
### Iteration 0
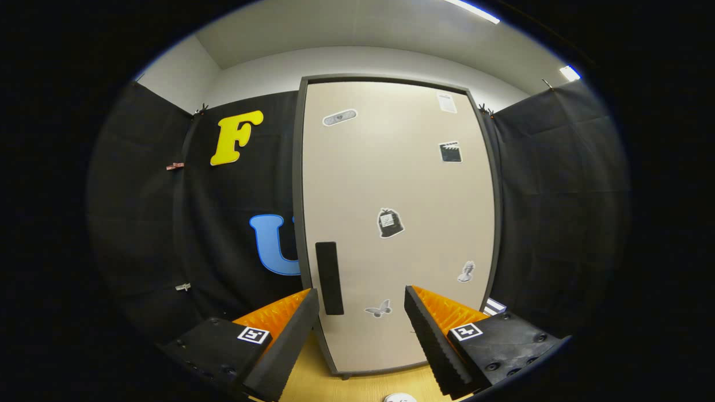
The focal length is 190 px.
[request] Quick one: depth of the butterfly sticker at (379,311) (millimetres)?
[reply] roughly 289 mm
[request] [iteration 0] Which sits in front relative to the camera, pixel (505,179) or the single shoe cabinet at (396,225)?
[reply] the single shoe cabinet at (396,225)
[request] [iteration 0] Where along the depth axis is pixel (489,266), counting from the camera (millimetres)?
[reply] roughly 306 mm

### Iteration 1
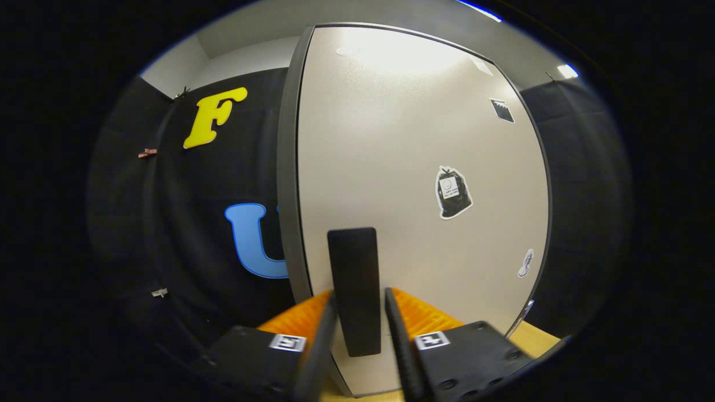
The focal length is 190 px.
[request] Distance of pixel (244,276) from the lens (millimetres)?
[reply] roughly 519 mm
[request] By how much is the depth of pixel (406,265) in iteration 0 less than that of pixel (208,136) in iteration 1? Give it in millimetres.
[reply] 240 mm
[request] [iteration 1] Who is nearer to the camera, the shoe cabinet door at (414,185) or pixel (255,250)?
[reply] the shoe cabinet door at (414,185)
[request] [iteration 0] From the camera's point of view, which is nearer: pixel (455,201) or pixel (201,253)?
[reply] pixel (455,201)
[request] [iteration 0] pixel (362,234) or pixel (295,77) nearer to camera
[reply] pixel (362,234)
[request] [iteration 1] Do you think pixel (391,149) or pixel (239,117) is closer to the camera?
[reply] pixel (391,149)
